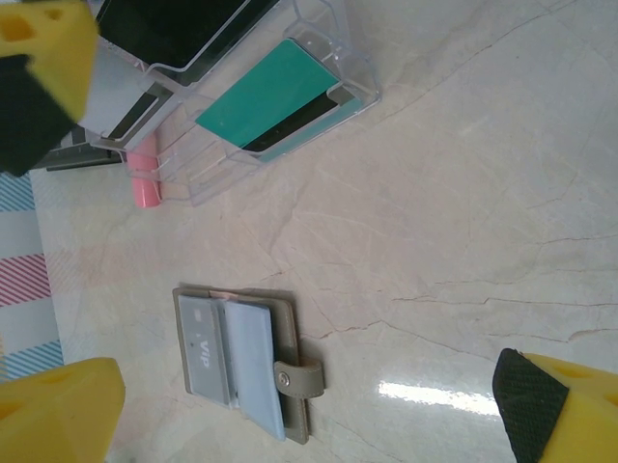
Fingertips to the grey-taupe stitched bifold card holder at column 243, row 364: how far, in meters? Something like 0.216 m.
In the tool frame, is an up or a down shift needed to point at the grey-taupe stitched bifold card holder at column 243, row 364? It's down in the gripper's frame.
